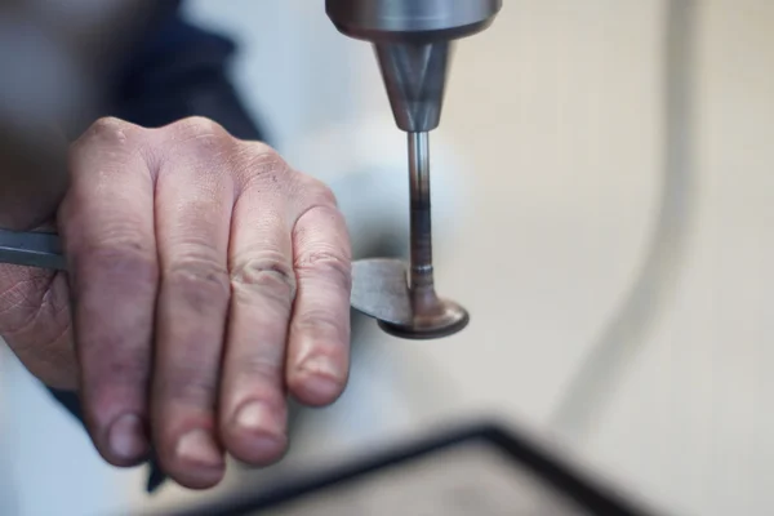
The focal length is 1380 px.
[request] The tapered metal cone — real length, in cm?
[reply] 2.3 centimetres
[request] Looking at the metal rod, how wide is it, in cm?
[reply] 0.5 centimetres
